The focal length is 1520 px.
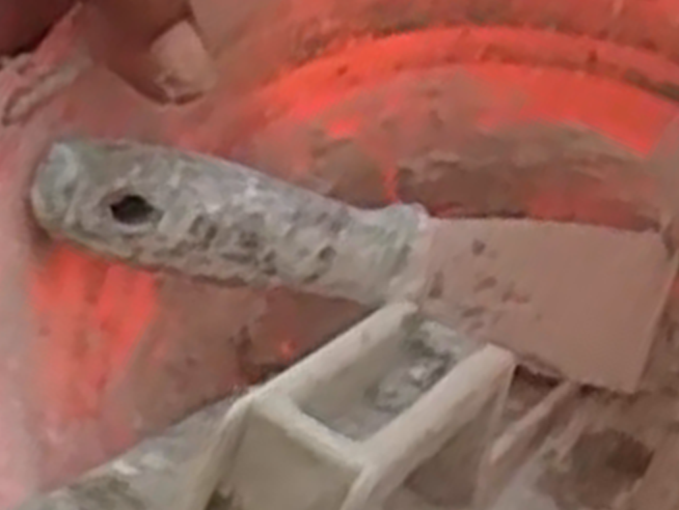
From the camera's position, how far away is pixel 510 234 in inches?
16.51

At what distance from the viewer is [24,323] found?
14.04 inches

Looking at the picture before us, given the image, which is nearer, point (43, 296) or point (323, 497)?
point (323, 497)

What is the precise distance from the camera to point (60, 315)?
0.375m

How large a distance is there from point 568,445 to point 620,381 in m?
0.043

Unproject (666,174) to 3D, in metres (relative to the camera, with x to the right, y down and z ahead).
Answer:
(0.095, -0.023, 0.438)

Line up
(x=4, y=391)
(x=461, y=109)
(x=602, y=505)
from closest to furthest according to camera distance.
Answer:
(x=4, y=391)
(x=602, y=505)
(x=461, y=109)

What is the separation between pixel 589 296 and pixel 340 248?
3.50 inches

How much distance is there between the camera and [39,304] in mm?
364

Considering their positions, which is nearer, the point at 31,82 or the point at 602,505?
the point at 31,82

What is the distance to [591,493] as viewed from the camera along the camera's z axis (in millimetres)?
402

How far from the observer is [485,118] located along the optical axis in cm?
44.0

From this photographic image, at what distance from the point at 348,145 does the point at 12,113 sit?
119 mm

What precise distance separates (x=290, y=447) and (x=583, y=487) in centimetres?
15.1

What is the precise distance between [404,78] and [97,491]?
0.160 metres

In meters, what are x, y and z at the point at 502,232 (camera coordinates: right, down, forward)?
(0.045, -0.006, 0.418)

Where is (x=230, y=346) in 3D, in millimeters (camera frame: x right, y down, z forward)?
(-32, 27, 451)

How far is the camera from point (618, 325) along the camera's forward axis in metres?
0.448

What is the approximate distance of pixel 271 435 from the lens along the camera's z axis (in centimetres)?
27.4

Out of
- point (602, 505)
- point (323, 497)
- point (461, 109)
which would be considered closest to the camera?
point (323, 497)

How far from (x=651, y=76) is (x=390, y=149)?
0.083 metres

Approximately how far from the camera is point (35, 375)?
14.17 inches

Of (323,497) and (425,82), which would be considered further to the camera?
(425,82)
